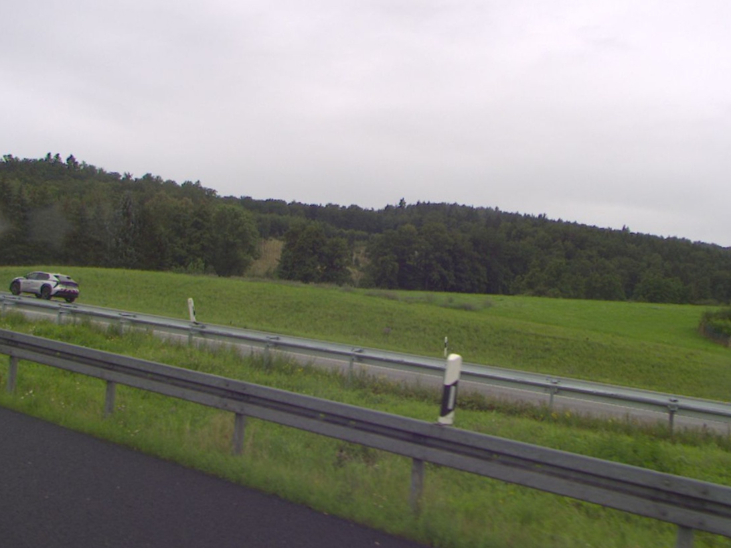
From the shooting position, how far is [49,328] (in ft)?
47.1

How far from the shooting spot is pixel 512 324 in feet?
119

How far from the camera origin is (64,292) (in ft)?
126

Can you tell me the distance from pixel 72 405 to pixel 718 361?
30657 mm

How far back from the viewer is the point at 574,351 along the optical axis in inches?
1264

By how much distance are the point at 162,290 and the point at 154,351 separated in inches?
1414

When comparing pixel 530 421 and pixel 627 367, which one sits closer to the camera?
pixel 530 421

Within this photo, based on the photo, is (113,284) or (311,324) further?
(113,284)

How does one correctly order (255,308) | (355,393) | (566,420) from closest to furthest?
(355,393), (566,420), (255,308)

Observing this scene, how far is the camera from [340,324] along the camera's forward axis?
37.5 meters

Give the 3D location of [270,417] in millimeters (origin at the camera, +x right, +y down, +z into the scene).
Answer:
(-882, 1288, 6017)

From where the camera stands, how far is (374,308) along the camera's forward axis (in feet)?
130

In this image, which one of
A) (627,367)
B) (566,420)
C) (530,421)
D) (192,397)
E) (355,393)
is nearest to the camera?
(192,397)

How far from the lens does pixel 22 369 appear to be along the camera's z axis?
32.4ft

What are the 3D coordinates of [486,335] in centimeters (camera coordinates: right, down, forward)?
(640, 315, 3466)

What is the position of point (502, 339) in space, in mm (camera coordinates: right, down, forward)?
(7150, 3312, 34032)

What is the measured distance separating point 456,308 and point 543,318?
5946mm

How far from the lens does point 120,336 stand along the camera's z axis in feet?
50.2

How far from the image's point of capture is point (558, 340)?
33.4 metres

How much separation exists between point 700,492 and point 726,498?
246mm

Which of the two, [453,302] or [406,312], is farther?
[453,302]

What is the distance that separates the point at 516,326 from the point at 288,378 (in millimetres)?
25692

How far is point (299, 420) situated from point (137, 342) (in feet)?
31.0
